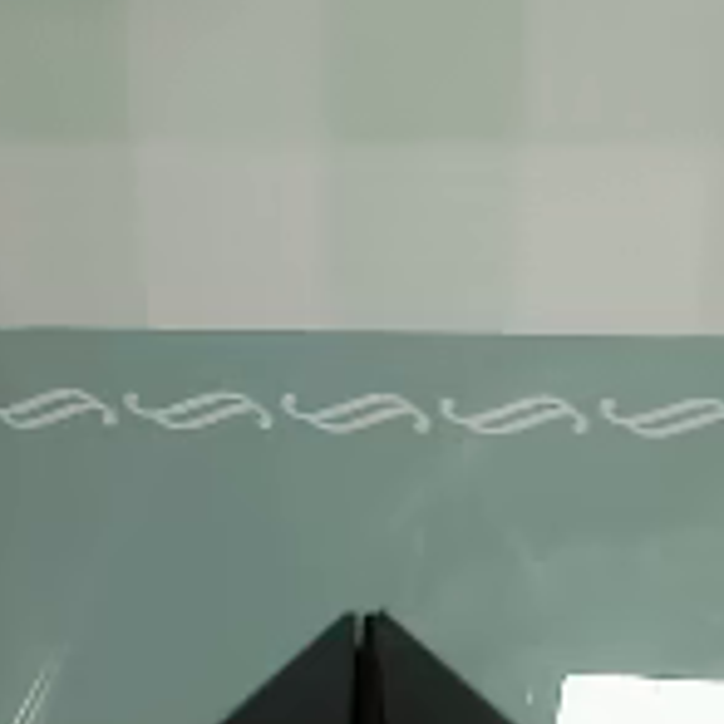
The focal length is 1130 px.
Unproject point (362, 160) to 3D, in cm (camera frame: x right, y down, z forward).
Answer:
(0.0, -4.3, 24.6)

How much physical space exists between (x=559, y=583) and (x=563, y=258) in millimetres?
80

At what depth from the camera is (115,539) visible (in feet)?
0.908

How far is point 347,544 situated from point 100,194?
0.330ft

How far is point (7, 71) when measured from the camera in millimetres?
243

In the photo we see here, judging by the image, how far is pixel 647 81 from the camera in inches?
9.37

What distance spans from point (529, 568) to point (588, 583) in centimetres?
1.5

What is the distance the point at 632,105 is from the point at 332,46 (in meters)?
0.064

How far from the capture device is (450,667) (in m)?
0.282

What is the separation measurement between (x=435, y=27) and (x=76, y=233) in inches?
3.56

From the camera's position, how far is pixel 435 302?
25.5 cm

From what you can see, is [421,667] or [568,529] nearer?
[421,667]

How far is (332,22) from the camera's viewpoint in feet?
0.779

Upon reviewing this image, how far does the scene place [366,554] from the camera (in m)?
0.275

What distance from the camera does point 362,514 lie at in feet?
0.893

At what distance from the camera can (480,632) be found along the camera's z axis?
0.279 metres

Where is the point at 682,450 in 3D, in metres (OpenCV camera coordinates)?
(0.074, 0.021, 0.262)

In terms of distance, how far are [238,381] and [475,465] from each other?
5.9cm

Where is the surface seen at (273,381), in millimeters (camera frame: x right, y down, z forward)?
(-21, 5, 263)

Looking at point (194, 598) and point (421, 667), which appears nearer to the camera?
point (421, 667)

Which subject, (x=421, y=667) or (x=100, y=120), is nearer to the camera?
(x=421, y=667)
